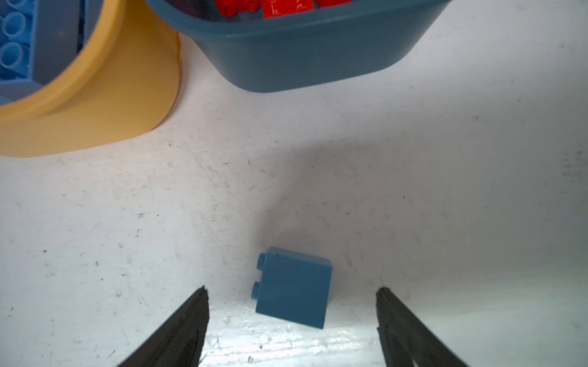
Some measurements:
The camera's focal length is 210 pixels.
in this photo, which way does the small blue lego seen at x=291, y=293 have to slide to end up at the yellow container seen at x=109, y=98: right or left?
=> left
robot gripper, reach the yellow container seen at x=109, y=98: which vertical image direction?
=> up
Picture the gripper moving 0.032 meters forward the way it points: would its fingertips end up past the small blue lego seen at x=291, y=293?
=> yep
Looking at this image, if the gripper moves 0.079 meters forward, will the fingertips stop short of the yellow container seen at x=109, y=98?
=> nope
